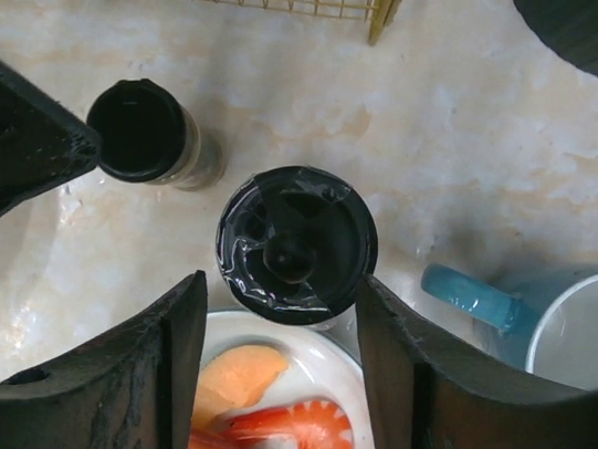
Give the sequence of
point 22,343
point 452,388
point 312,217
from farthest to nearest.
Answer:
1. point 22,343
2. point 312,217
3. point 452,388

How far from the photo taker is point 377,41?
0.286m

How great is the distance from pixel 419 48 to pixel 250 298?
0.194 metres

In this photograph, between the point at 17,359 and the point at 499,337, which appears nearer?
the point at 499,337

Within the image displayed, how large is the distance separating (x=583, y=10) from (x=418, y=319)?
8.60 inches

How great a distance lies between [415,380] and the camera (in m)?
0.079

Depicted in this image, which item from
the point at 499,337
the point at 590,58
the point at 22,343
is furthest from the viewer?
the point at 22,343

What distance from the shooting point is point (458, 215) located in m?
0.289

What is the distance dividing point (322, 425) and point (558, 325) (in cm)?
14.8

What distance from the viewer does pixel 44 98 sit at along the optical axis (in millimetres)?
113

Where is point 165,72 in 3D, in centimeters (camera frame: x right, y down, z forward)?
(-8.3, -9.4, 29.2)

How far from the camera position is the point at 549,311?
7.32 inches

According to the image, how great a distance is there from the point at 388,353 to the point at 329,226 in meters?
0.084

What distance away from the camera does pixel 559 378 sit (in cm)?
26.5

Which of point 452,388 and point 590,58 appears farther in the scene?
point 590,58

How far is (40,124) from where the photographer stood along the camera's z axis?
11.5cm

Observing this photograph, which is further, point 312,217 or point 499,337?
point 499,337

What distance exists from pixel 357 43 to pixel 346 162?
0.072 metres

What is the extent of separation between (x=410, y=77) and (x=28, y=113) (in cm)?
22.9

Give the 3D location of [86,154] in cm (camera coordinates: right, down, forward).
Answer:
(-6.1, -2.0, 13.6)

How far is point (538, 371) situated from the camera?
0.274m

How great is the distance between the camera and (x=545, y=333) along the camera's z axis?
0.917 feet

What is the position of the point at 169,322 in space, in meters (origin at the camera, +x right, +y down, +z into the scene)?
(-0.027, 0.021, 0.100)
